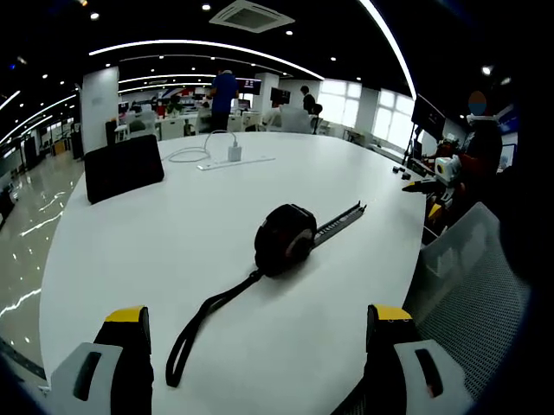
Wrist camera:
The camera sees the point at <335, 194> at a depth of 48.9 cm.
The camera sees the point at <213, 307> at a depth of 19.0 cm.
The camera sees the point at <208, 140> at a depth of 87.5 cm.
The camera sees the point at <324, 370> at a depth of 13.7 cm.
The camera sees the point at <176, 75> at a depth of 409.6 cm.
